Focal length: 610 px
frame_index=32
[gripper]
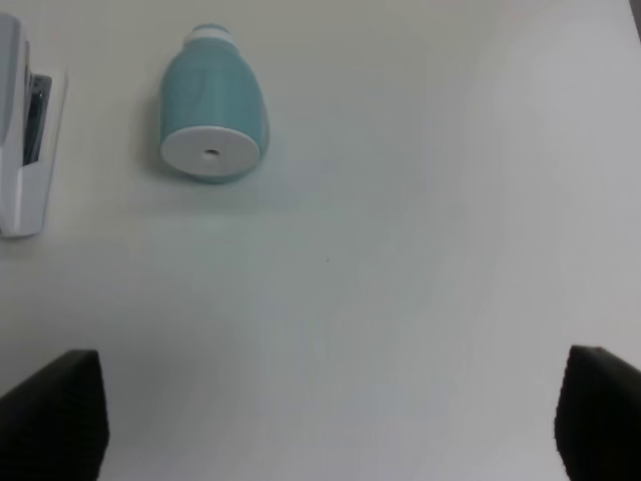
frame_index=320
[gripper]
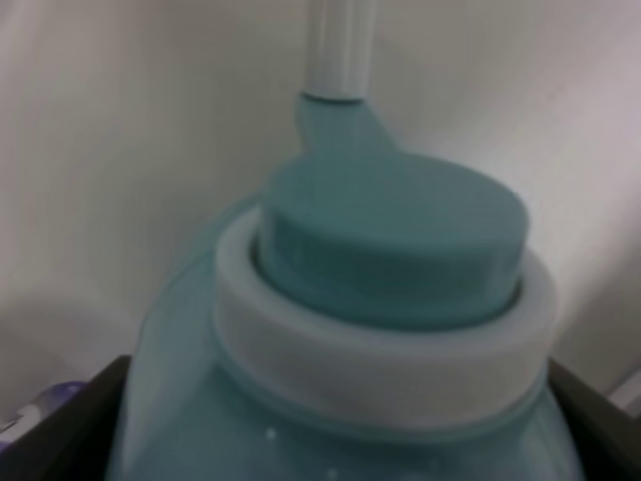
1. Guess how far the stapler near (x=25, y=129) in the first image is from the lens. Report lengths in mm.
403
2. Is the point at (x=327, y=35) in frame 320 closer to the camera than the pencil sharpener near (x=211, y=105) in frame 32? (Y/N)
Y.
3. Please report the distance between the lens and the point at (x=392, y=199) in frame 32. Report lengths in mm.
429
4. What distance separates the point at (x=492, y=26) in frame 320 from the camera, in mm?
164
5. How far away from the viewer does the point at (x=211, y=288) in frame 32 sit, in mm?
398
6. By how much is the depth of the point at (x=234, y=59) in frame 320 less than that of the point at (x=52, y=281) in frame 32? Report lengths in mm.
211
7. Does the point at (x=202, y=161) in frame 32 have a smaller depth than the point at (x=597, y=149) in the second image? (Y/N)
N.
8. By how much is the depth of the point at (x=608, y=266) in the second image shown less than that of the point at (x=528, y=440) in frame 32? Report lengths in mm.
197
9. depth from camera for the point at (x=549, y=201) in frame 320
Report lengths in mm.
174
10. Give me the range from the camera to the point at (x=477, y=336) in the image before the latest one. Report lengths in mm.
395
